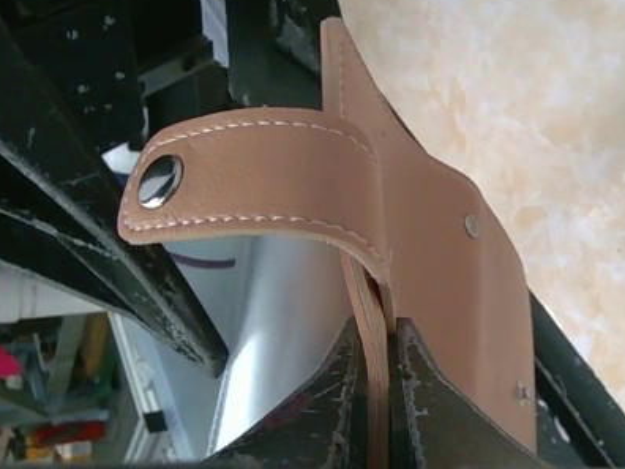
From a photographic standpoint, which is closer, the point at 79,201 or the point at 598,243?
the point at 79,201

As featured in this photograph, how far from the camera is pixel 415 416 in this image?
8.9 cm

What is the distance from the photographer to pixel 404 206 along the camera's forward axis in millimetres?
148

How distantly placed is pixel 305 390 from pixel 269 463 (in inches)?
1.04

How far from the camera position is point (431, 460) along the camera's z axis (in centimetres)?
7.3

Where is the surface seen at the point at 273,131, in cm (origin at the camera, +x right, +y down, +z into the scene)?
(-0.6, -1.6, 10.7)

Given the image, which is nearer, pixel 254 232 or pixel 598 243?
pixel 254 232

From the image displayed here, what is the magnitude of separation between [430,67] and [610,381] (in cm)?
23.8

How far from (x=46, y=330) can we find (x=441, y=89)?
3.49m

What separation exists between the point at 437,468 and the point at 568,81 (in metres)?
0.34

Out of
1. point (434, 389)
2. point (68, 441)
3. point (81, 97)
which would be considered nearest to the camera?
point (434, 389)

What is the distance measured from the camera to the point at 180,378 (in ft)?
2.74

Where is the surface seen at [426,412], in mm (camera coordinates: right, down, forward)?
(15, 24, 89)

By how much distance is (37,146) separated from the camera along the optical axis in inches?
5.72

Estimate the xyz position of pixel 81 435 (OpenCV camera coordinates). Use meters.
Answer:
(-1.251, 1.101, 3.932)

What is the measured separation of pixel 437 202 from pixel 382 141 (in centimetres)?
2.1

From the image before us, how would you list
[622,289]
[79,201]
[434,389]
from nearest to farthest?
[434,389]
[79,201]
[622,289]

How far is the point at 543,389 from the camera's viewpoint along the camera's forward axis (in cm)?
38.6

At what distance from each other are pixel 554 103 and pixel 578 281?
0.333ft

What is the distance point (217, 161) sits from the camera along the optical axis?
4.26 inches

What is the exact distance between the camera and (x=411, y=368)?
0.354 ft

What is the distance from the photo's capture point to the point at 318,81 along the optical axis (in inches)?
7.12

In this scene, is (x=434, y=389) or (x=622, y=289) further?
(x=622, y=289)
